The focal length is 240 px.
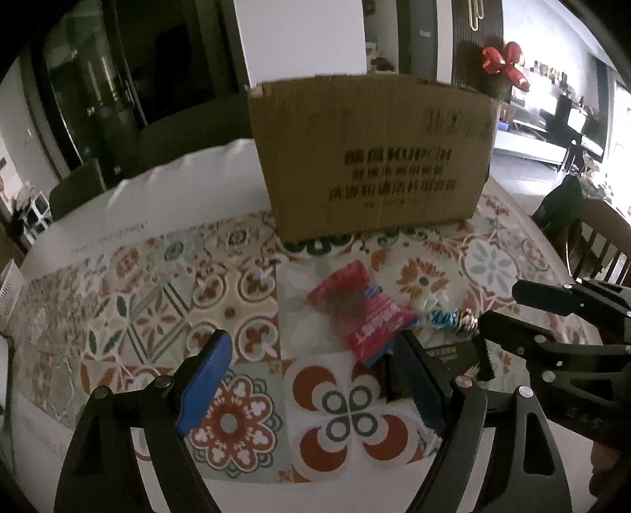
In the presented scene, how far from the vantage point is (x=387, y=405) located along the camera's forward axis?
14.8 cm

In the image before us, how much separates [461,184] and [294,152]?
0.169m

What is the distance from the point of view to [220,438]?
0.463 feet

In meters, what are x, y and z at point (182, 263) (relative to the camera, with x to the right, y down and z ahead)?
(-0.154, -0.005, 0.257)

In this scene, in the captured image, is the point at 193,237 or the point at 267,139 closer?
the point at 267,139

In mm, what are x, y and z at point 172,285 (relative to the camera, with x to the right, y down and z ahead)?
(-156, 19, 239)

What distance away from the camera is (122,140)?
1.027m

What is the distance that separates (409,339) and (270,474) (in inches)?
5.39

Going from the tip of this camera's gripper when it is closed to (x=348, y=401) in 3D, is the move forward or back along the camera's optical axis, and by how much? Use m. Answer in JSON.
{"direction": "forward", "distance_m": 0.024}

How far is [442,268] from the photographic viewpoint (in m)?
0.217

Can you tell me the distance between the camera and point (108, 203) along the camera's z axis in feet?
1.401

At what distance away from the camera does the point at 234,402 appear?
16.0 cm

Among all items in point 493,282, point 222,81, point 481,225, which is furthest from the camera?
point 222,81

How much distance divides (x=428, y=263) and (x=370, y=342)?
0.108m

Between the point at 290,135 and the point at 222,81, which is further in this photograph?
the point at 222,81

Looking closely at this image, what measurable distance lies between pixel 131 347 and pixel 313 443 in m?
0.202

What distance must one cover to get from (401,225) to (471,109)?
0.145m

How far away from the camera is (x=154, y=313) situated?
21.7 cm

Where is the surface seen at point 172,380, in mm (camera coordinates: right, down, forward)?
(-51, 41, 71)

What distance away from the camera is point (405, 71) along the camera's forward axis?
7.163 feet

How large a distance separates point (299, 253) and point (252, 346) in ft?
0.343

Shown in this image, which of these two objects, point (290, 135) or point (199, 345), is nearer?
point (290, 135)

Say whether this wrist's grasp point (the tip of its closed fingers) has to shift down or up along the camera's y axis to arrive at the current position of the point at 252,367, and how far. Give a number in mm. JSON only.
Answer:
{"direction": "down", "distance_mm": 44}

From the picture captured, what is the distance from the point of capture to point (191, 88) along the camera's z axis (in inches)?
38.61

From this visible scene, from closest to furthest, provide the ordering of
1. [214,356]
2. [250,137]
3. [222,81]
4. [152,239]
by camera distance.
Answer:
1. [214,356]
2. [152,239]
3. [250,137]
4. [222,81]

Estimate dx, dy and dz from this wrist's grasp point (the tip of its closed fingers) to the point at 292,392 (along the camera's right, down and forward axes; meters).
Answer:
(-0.015, 0.057, 0.032)

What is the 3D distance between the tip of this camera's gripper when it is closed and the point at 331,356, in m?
0.060
